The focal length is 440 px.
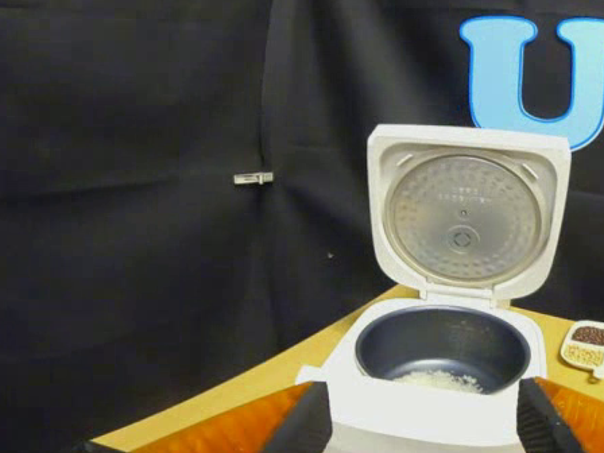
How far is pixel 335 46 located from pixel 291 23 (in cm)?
15.7

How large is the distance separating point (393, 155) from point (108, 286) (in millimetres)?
721

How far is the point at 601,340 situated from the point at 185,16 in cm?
112.3

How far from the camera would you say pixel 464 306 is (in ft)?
1.690

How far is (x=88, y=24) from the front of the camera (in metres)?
0.711

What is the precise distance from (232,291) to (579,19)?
3.461 feet

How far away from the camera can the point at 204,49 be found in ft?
2.953

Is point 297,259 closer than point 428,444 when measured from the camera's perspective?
No

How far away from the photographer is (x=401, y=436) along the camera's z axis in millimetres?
289

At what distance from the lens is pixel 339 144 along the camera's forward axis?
0.984 meters

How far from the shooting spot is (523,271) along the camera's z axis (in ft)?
1.581

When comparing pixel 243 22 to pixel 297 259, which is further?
pixel 297 259

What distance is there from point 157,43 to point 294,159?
18.27 inches

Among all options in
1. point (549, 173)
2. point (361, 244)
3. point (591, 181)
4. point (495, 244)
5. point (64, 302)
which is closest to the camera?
point (549, 173)

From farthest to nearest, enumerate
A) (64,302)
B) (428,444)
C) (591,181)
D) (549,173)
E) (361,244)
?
(361,244)
(64,302)
(591,181)
(549,173)
(428,444)

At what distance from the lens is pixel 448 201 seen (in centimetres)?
49.4

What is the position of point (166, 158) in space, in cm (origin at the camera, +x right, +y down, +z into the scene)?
(-31.0, -16.2, 92.6)

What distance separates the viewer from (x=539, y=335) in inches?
17.13

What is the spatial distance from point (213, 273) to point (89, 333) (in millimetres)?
366

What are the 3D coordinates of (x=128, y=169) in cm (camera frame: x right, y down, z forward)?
(-38.0, -12.7, 87.2)

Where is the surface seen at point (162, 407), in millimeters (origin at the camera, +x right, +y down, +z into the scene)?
(-405, 542, 1026)

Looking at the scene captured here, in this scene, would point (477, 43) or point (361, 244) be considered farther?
point (361, 244)

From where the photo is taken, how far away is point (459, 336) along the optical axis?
523 millimetres
